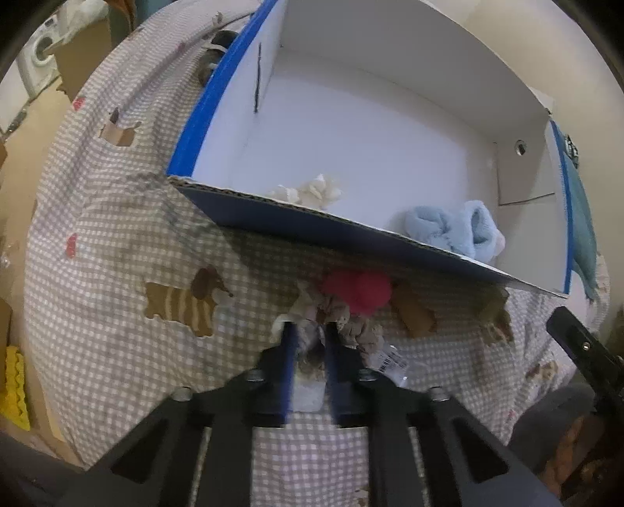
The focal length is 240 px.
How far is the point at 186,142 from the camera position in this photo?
69mm

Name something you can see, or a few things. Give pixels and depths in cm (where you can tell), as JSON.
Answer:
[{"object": "washing machine", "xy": [38, 58]}, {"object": "light blue plush toy", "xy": [457, 228], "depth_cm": 16.9}]

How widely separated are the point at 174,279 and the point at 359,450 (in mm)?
177

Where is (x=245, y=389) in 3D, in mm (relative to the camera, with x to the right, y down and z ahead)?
(-21, 41, 70)

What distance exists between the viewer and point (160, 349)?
0.433ft

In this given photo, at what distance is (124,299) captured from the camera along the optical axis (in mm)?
134

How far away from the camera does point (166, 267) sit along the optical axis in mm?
144

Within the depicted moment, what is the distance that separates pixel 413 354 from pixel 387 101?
262 mm

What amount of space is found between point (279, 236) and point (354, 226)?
10.5 cm

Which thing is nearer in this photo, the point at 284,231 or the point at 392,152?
the point at 284,231

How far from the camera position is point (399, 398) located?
0.211 ft

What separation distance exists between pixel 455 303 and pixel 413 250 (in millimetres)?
160

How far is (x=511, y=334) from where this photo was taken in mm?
207

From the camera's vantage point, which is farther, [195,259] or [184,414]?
[195,259]

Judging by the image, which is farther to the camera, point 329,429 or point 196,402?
point 329,429

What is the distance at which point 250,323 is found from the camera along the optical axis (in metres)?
0.155

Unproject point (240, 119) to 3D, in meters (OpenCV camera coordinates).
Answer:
(-0.045, -0.093, 0.130)

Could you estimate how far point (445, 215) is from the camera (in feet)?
0.622
